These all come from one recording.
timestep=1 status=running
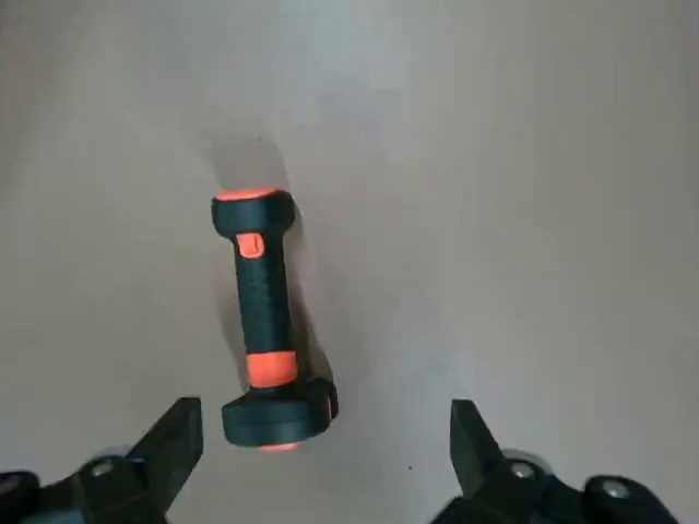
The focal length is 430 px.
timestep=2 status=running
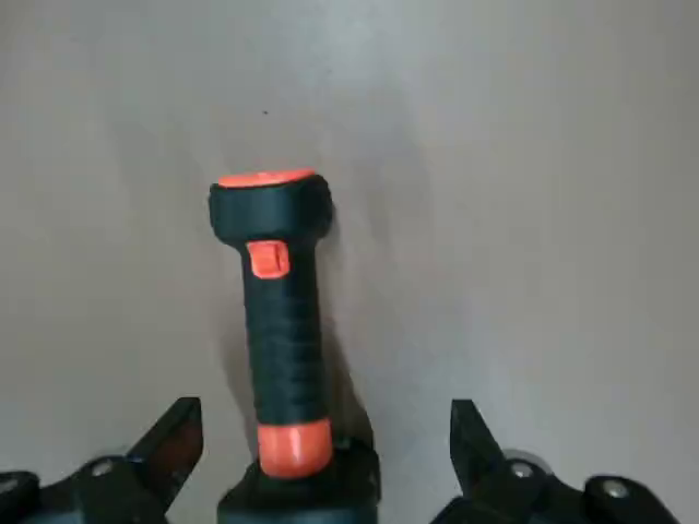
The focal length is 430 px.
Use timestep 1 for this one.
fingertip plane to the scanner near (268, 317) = 4.5 inches
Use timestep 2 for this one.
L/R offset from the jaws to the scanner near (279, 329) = left by 0.9 inches
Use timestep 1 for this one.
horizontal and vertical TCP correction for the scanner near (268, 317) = left by 1.8 inches; up by 0.2 inches
